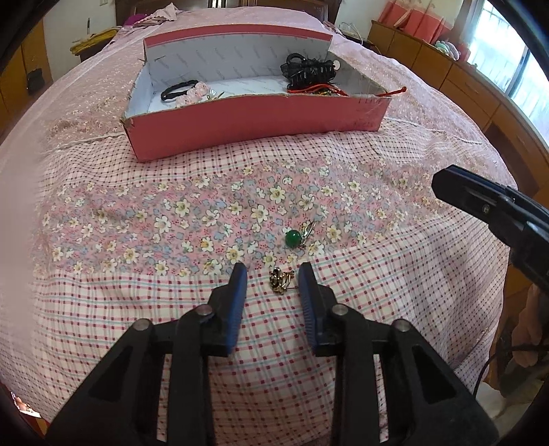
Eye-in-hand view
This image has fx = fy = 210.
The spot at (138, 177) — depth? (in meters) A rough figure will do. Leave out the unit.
0.14

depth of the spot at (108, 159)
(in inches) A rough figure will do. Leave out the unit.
6

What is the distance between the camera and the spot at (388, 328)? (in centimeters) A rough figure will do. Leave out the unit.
7

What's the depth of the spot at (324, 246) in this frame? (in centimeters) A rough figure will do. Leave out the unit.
14

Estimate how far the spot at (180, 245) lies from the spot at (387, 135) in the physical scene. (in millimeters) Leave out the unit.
247

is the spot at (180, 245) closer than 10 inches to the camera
yes

